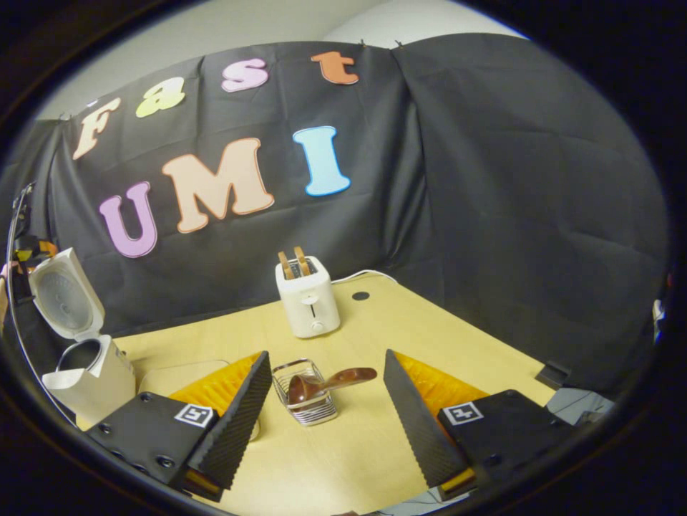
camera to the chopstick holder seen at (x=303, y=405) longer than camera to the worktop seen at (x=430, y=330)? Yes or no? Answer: No.
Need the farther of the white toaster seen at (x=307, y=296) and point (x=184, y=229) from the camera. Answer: Point (x=184, y=229).
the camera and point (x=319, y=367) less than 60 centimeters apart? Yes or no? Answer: Yes.
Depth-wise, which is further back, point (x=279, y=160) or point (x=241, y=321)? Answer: Point (x=279, y=160).
